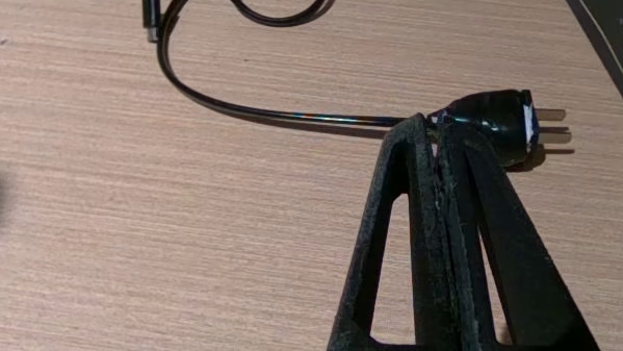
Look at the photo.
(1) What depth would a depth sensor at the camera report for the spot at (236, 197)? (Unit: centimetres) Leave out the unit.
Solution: 27.4
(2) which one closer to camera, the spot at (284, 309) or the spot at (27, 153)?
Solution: spot at (284, 309)
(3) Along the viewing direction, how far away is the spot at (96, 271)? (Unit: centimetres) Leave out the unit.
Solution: 25.7
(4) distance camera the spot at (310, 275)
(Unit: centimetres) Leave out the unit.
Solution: 25.0
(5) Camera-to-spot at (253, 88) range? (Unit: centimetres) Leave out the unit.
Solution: 31.2
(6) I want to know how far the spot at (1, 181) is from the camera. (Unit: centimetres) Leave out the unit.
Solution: 28.6
